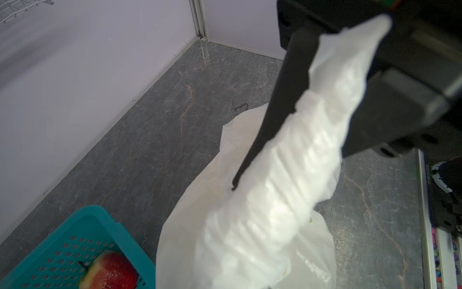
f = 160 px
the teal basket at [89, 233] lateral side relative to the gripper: left
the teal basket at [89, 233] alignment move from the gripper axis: left 22 centimeters, down 14 centimeters
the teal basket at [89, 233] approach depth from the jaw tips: 11 centimeters
